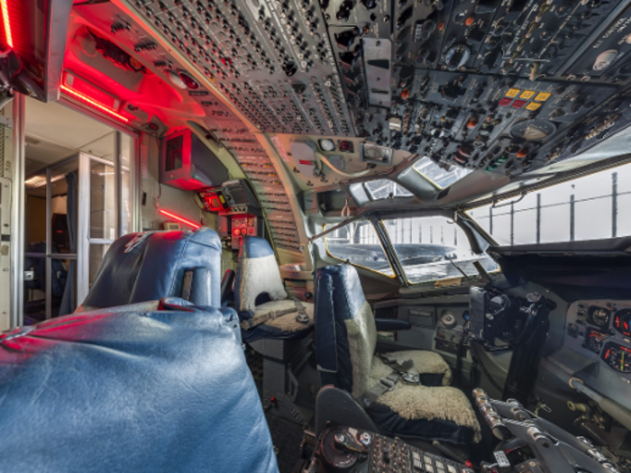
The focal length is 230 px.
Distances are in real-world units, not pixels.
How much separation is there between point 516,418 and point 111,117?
173 inches

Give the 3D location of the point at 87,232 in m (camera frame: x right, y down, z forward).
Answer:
(-2.71, -0.04, 2.75)

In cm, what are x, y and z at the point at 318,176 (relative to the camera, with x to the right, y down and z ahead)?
(4, -70, 266)

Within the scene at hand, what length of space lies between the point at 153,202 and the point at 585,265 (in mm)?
4411

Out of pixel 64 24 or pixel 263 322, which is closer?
pixel 64 24

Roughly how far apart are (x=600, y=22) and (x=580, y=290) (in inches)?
59.0

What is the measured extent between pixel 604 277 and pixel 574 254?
33 centimetres

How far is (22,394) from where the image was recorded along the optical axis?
0.93 ft

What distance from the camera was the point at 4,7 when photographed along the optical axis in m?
0.91

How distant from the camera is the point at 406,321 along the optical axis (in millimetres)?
2408

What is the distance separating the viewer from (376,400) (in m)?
1.33

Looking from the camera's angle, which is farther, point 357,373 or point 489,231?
point 489,231

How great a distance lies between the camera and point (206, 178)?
3473 millimetres

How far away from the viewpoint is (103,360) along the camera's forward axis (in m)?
0.36

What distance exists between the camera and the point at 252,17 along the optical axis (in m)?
0.92

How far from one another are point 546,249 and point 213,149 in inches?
141

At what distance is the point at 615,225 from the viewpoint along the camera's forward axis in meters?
1.50

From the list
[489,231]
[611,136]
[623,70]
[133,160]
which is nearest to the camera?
[623,70]

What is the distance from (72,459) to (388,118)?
4.73 feet

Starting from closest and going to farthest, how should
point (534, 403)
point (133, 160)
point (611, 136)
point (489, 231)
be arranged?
1. point (611, 136)
2. point (534, 403)
3. point (489, 231)
4. point (133, 160)

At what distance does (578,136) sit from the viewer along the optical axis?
101 centimetres

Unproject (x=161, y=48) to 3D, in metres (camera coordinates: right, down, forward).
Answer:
(-0.96, -1.17, 1.44)

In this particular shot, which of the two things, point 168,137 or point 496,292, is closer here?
point 496,292
